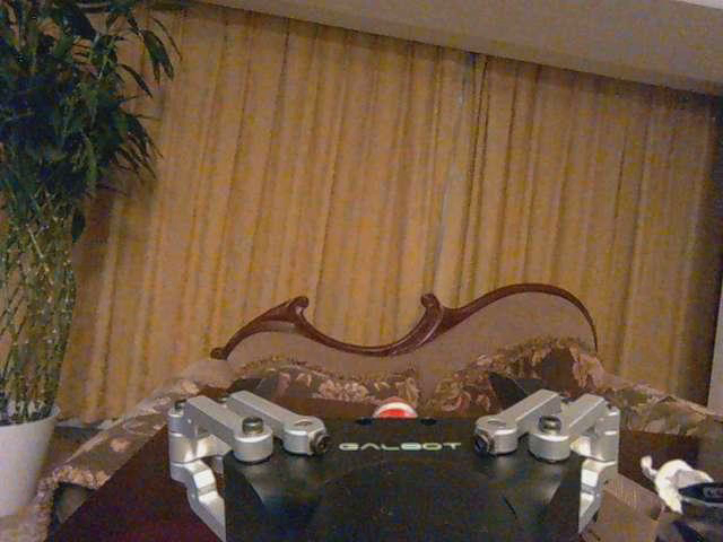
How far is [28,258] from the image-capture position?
162.6cm

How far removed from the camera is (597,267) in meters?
2.60

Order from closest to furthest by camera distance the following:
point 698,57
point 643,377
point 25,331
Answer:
point 25,331
point 698,57
point 643,377

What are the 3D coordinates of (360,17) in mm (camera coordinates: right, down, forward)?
(-5, -1321, 2249)

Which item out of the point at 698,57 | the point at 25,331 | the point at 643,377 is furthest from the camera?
the point at 643,377

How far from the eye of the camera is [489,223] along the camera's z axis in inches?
99.40

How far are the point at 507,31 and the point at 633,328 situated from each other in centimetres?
182.2

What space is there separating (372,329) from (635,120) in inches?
78.78

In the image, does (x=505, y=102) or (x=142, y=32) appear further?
(x=505, y=102)

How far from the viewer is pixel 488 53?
2434mm

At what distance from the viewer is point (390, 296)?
2.48 metres

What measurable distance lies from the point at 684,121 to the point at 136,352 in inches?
134.77

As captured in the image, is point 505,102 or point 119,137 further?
point 505,102

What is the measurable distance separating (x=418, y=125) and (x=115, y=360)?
2059 mm

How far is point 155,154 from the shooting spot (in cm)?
227.2

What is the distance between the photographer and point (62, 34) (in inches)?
69.01

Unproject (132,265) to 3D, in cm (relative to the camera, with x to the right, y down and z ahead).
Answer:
(-119.8, -5.8, 231.6)

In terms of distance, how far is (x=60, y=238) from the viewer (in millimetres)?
1704

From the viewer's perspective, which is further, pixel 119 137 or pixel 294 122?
pixel 294 122

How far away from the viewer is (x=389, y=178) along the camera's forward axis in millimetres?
2455

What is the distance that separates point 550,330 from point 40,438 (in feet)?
6.86

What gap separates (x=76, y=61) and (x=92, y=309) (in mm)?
1184

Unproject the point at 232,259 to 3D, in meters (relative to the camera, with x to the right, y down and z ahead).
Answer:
(-0.696, -0.095, 2.387)
